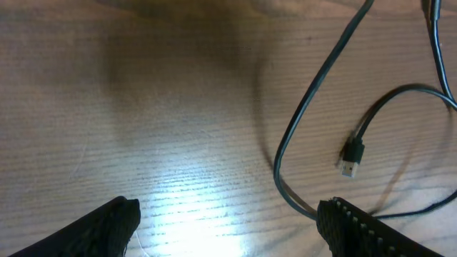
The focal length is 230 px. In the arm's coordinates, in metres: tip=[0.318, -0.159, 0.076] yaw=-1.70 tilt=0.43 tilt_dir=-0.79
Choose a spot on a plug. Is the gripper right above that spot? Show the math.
Plug: pixel (350, 156)
Spot straight below the gripper: (198, 159)
Gap right in the picture ≈ 0.139 m
Gap up in the picture ≈ -0.004 m
Picture right, in the arm's axes = (cos(yaw), sin(yaw)) = (cos(-1.70), sin(-1.70)) = (-0.129, -0.992)
Picture up, in the arm's axes = (-sin(yaw), cos(yaw)) = (0.992, -0.129)
Move = gap right × picture right + gap up × picture up = 0.139 × (-0.129, -0.992) + (-0.004) × (0.992, -0.129) = (-0.022, -0.137) m
Target = tip + move = (0.318, -0.159) + (-0.022, -0.137) = (0.296, -0.296) m
Length of the move = √((-0.022)² + (-0.137)²) = 0.139 m
Lined up (within 0.02 m)? 0.139 ≥ 0.02, so no
